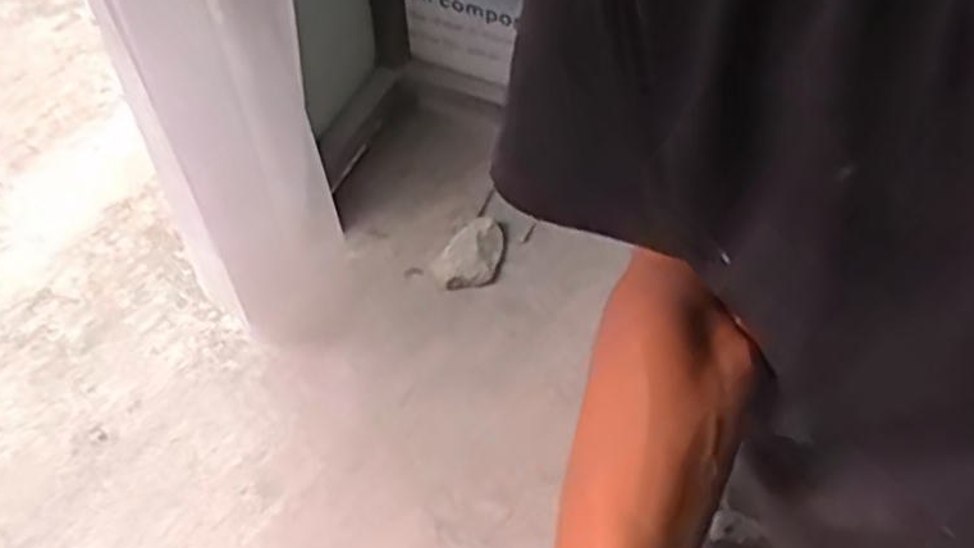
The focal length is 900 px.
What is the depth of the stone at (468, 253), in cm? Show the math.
Edges: (431, 263), (502, 263)
True size ≈ 14.0 cm
Size in the image = 502 - 431 = 71 px
Depth = focal length × true size / size in the image = 900 × 14.0 / 71 = 177.5 cm
